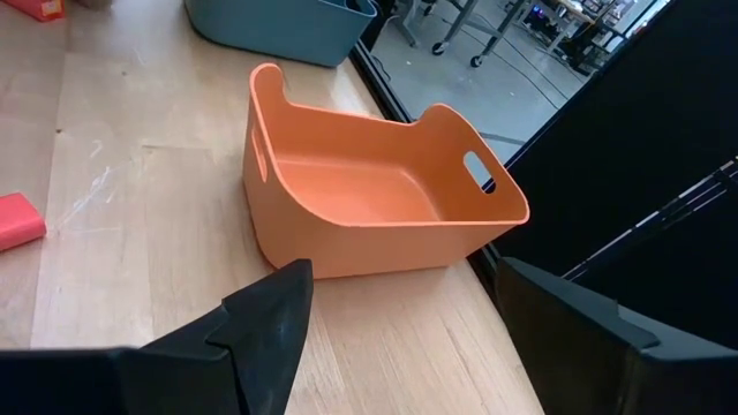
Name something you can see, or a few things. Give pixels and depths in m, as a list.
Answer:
- orange bin (369, 196): 0.331 m

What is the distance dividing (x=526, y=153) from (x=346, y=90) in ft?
3.784

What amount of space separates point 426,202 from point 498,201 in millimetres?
75

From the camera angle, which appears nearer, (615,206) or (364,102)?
(364,102)

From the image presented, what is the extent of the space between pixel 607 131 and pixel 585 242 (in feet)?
1.166

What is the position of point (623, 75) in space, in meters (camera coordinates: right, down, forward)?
(0.787, -0.419, 1.153)

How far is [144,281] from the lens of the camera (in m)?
0.201

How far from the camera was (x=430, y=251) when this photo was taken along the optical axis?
0.857 ft

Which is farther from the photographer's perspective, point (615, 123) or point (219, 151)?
point (615, 123)

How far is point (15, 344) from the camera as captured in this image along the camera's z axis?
0.160 meters

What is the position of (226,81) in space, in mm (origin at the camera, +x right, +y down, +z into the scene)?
(-138, -122, 353)

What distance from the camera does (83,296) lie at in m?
0.183

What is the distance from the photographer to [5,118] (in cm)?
22.5

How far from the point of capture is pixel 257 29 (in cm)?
38.2

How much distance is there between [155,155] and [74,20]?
0.541ft

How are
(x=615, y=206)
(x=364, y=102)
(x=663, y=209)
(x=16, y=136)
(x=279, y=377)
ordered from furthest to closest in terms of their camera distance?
(x=615, y=206) > (x=663, y=209) > (x=364, y=102) > (x=16, y=136) > (x=279, y=377)

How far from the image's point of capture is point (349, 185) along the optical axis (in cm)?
32.9

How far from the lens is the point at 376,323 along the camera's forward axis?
25.2 cm
